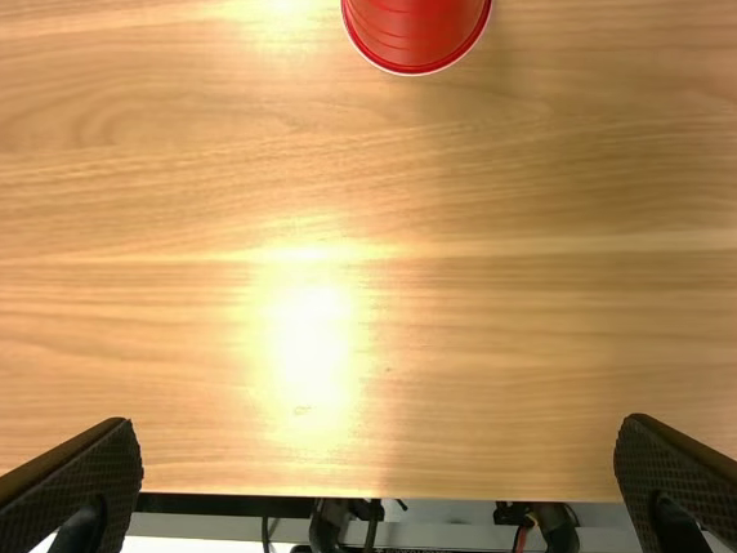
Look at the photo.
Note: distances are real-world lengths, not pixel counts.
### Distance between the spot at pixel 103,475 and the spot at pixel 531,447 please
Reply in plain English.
About 32.5 cm apart.

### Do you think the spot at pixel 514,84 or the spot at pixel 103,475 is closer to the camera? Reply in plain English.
The spot at pixel 103,475 is in front.

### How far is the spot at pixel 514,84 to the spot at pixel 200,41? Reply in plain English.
~20.8 cm

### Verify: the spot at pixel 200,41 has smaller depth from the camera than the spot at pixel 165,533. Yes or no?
Yes.

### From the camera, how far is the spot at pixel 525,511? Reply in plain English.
38.2 cm or so.

